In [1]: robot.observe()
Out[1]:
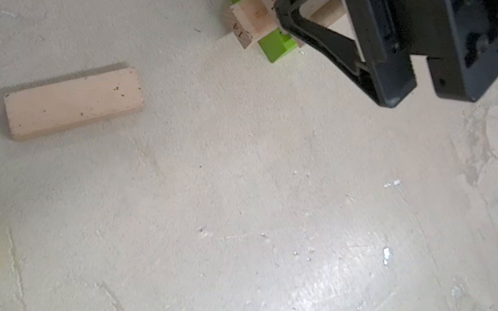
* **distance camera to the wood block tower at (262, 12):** 25.5 cm
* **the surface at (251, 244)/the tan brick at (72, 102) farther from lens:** the surface at (251, 244)
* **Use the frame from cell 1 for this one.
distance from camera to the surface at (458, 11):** 12.8 cm
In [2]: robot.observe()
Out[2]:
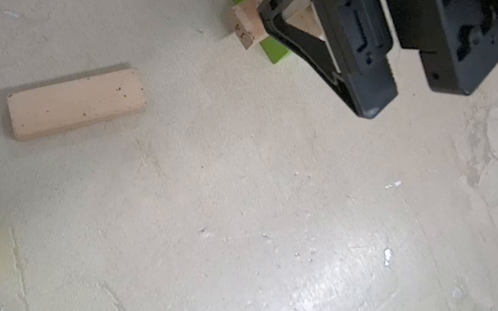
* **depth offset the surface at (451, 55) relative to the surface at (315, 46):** -5.6 cm
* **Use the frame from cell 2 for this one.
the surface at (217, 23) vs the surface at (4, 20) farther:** the surface at (217, 23)
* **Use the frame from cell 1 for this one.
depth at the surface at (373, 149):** 32.1 cm
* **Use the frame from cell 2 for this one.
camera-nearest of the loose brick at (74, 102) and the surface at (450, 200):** the loose brick at (74, 102)
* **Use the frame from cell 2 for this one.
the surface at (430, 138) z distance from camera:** 33.9 cm
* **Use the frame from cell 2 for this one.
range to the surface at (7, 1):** 25.1 cm
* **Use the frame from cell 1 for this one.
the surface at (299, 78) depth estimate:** 30.7 cm
